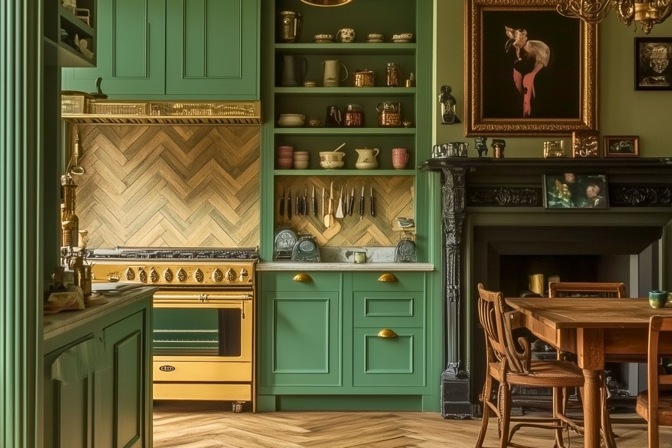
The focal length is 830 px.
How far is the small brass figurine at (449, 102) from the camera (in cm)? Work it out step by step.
Opposite edges: (443, 85), (452, 124)
Physical size ≈ 25.9 cm
Size in pixels = √((452 - 443)² + (124 - 85)²) = 40 px
Distance = focal length · physical size / size in pixels = 830 · 25.9 / 40 = 537.4 cm
